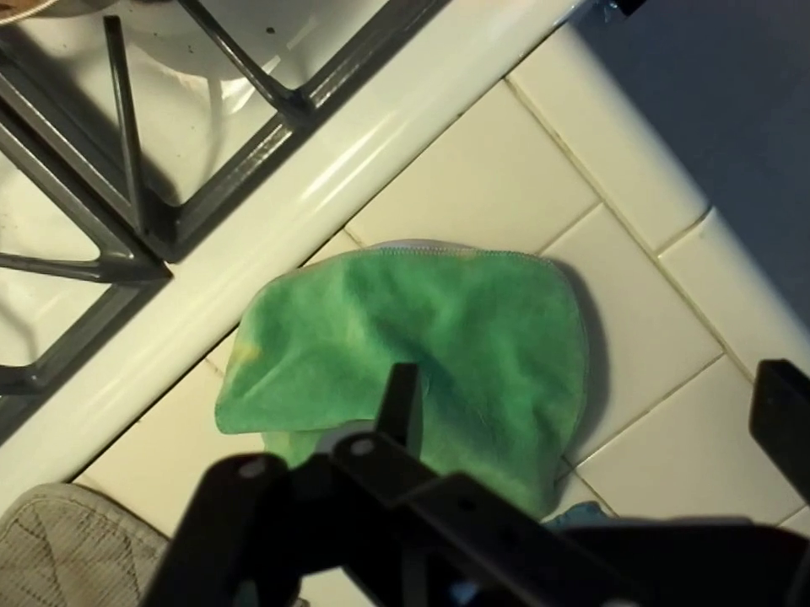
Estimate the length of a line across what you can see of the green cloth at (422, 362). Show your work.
Actual size ≈ 18.3 cm
Opposite edges: (240, 324), (585, 397)
Size in the image = √((585 − 240)² + (397 − 324)²) = 353 px
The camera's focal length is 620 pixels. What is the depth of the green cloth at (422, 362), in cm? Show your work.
Depth = focal length × actual size / size in the image = 620 × 18.3 / 353 = 32.1 cm
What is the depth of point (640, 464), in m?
0.362
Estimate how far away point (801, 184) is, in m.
1.273
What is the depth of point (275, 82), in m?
0.304
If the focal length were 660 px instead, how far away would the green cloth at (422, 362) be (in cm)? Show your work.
Depth = focal length × actual size / size in the image = 660 × 18.3 / 353 = 34.2 cm
